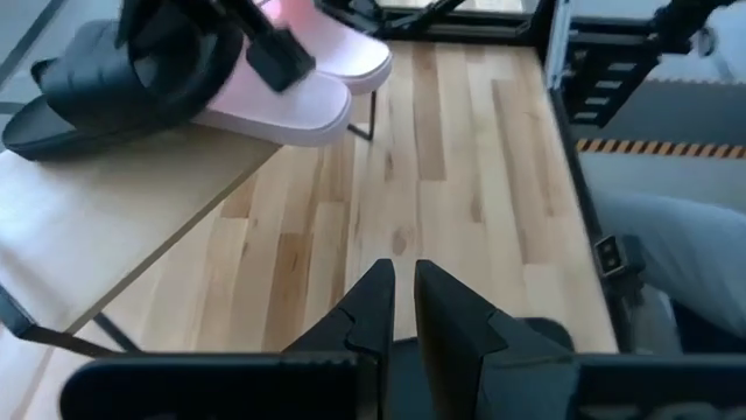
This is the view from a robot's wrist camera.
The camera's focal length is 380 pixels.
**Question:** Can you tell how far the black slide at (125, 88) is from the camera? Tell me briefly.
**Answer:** Somewhere near 24.9 cm.

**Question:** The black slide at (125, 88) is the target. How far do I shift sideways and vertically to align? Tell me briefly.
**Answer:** Move 17.7 cm left and 4.9 cm up.

